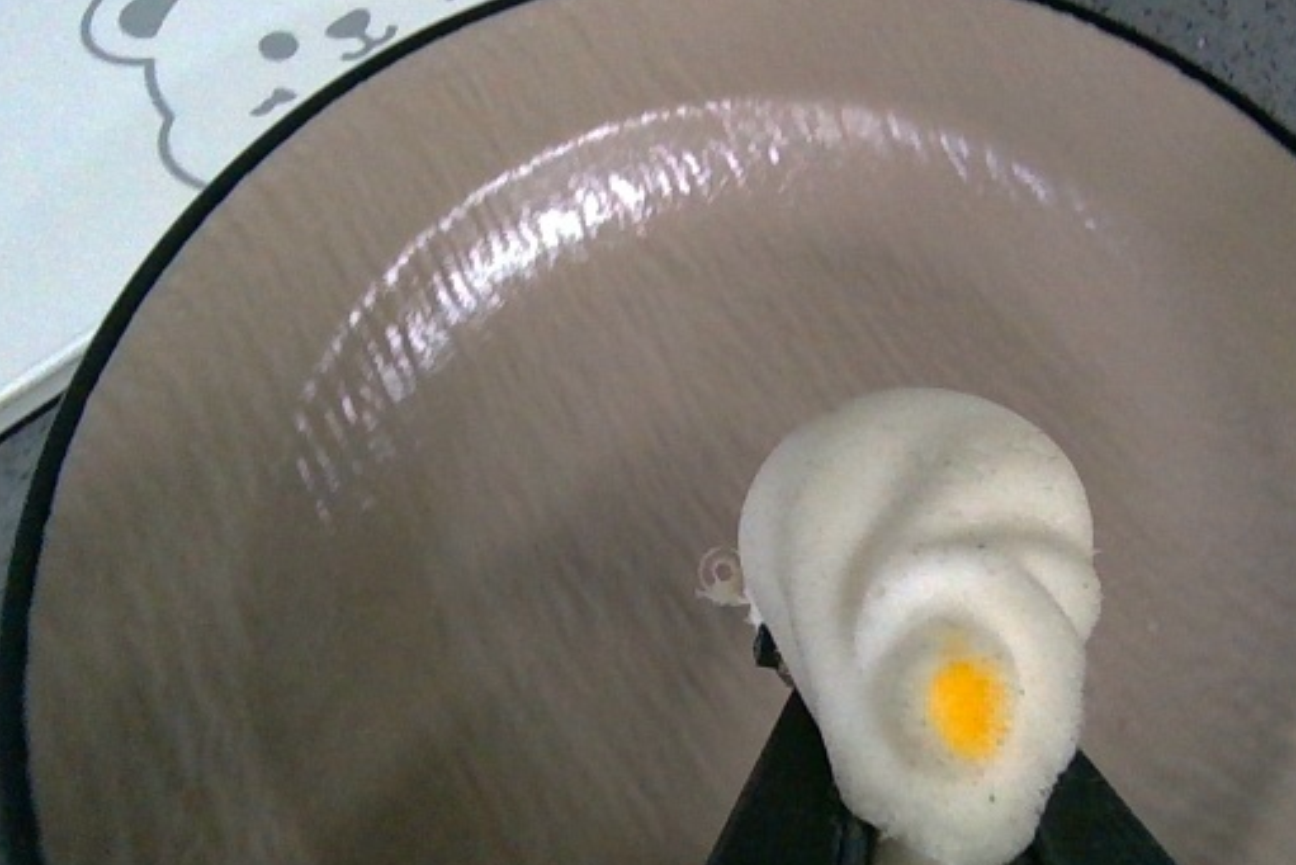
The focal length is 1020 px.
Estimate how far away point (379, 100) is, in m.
0.175
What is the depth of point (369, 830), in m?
0.139
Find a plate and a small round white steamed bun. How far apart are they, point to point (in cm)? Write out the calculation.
Plate: pixel (386, 724), depth ≈ 14.8 cm
Small round white steamed bun: pixel (916, 541), depth ≈ 7.5 cm
Difference in the image plane ≈ 7.7 cm
Depth difference = 14.8 − 7.5 = 7.3 cm
Straight-line distance = √(difference in the image plane² + depth difference²) = √(7.7² + 7.3²) = 10.6 cm
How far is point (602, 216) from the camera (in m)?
0.187
